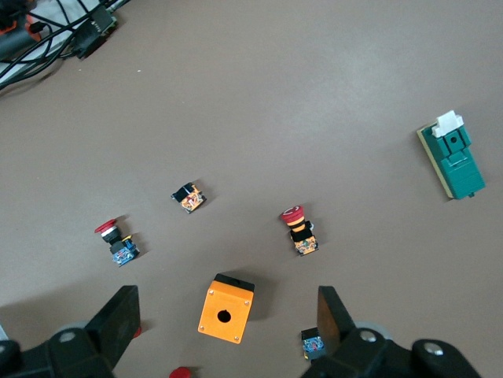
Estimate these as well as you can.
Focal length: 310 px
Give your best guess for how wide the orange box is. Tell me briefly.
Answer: That'd be about 7.2 centimetres.
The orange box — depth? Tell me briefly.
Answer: 47.4 centimetres or so.
